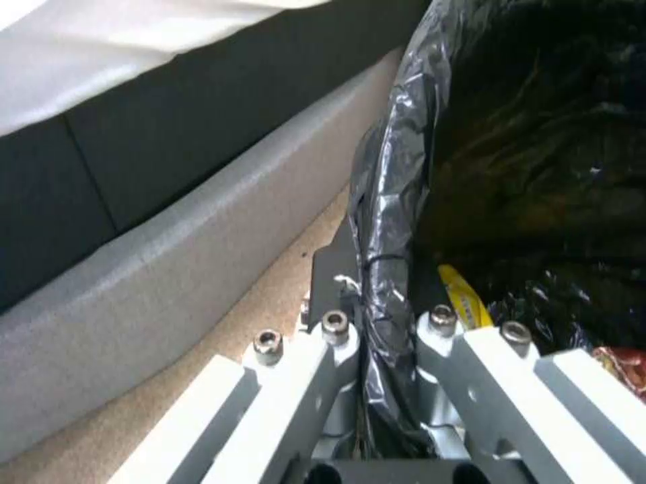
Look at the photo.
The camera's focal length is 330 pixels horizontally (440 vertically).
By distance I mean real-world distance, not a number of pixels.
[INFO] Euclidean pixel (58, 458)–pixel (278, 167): 15.3 inches
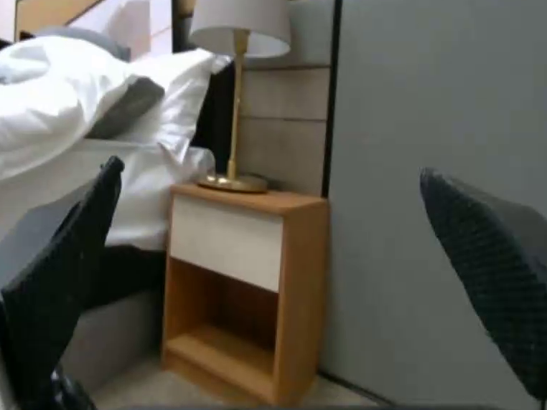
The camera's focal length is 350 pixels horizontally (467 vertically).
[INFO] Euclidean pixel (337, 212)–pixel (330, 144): 6.1 inches
